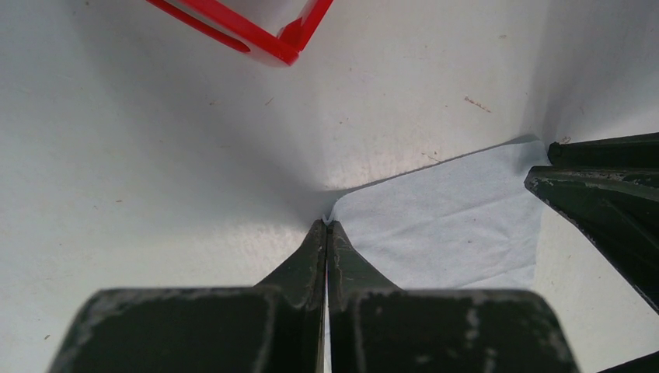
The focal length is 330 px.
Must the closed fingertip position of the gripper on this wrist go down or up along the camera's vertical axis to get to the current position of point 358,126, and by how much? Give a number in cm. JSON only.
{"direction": "up", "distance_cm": 4.3}

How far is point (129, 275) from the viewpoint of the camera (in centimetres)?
14.3

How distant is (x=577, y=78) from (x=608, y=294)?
0.181 m

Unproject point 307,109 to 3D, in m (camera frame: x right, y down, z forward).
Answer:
(-0.009, -0.030, 0.126)

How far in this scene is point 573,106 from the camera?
15.4cm

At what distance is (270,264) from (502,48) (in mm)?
136

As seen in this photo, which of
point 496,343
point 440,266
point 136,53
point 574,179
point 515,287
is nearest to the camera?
point 496,343

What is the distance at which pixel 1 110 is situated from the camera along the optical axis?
0.105 meters

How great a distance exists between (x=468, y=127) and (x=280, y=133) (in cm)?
8.2

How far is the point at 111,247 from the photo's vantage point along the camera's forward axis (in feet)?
0.442

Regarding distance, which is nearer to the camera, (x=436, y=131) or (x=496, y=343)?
(x=496, y=343)

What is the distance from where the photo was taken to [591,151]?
0.142 m

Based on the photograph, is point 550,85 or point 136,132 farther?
point 550,85

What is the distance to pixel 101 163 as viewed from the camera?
11.9cm

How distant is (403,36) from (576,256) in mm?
184

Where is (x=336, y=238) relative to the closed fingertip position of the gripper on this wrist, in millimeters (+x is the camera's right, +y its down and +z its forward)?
(4, 0, -33)

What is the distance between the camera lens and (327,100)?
127mm

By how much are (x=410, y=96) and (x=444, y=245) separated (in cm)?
8.5

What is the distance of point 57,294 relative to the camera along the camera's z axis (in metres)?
0.139

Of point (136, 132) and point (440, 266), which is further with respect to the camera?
point (440, 266)

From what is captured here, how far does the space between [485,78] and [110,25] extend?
0.445 ft

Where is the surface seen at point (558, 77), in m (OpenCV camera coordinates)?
(0.099, -0.048, 0.145)

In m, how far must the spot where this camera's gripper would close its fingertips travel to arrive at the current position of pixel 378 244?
0.032

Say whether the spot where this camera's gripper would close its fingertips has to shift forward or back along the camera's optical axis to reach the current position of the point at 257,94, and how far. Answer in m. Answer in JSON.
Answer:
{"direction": "back", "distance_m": 0.030}

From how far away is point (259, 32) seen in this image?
0.234 feet

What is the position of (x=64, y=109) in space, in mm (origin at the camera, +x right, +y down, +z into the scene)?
(-87, -26, 108)

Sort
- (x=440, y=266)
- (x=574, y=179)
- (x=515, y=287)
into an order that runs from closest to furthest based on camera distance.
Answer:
(x=574, y=179)
(x=440, y=266)
(x=515, y=287)
